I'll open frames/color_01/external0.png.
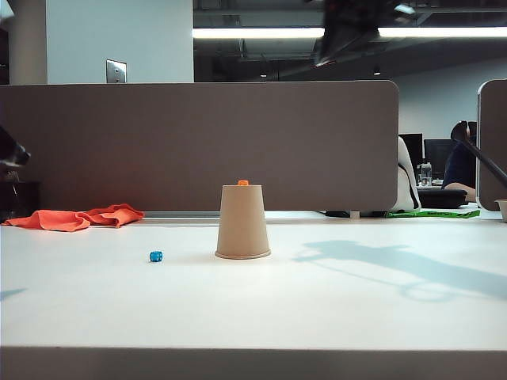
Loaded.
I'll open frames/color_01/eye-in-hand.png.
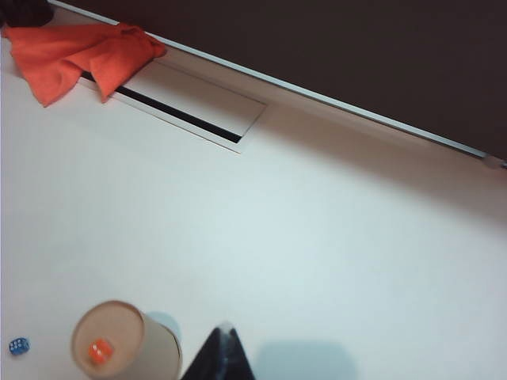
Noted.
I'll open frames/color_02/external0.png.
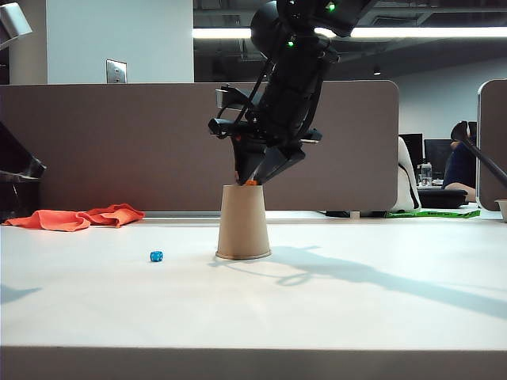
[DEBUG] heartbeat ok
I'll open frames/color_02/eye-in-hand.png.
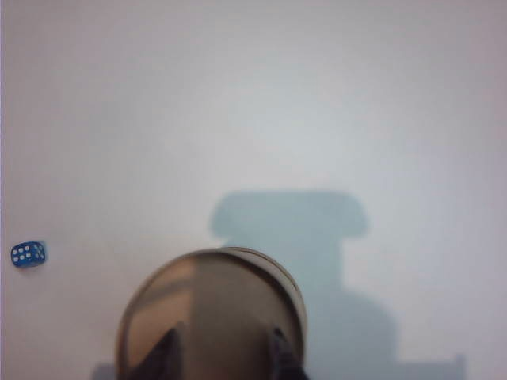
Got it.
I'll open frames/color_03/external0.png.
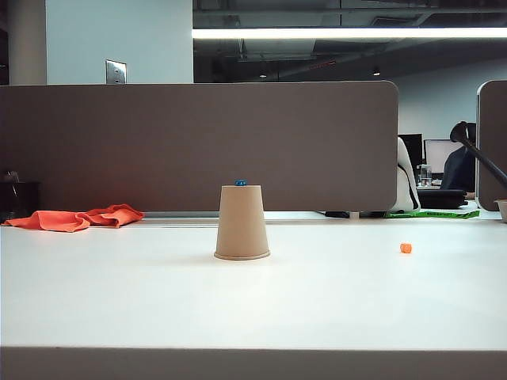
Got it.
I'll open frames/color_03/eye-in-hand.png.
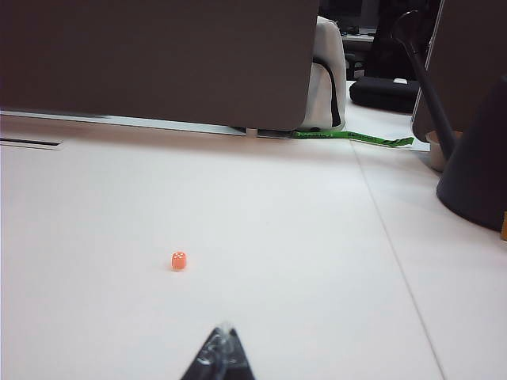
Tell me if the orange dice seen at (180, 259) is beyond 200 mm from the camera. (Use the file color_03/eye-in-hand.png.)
yes
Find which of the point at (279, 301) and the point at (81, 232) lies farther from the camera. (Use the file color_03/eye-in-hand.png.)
the point at (81, 232)
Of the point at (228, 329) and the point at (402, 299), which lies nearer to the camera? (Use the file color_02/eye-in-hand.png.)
the point at (228, 329)
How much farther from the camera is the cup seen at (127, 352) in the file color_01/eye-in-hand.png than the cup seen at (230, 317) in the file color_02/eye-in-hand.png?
155 mm
